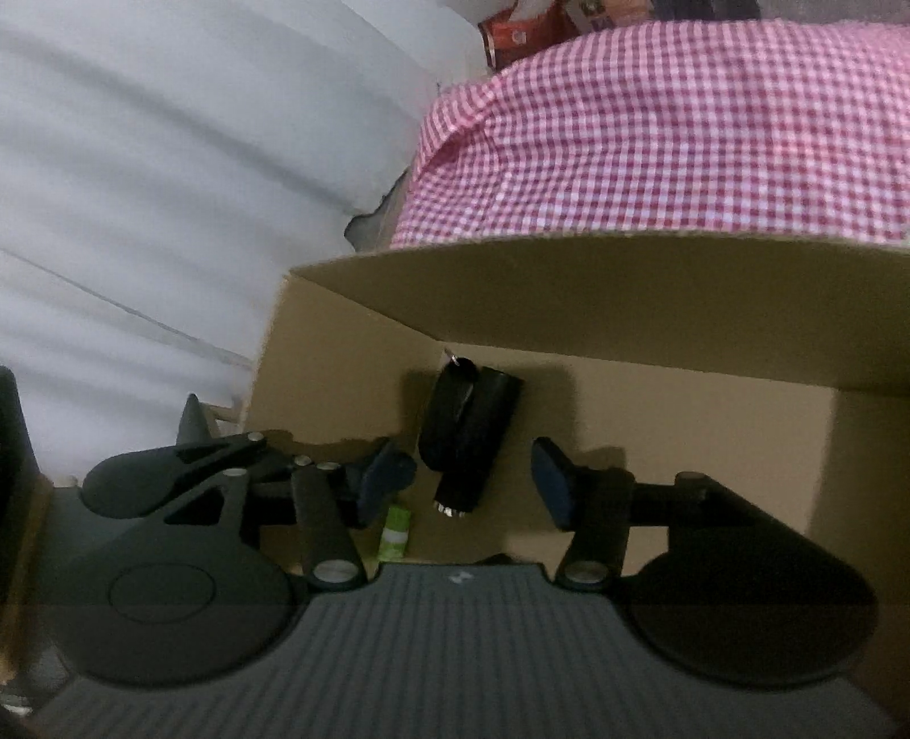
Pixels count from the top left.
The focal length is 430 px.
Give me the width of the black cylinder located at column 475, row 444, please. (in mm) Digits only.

24

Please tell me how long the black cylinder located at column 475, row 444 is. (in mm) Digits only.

82

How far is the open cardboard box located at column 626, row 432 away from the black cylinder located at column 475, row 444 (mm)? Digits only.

75

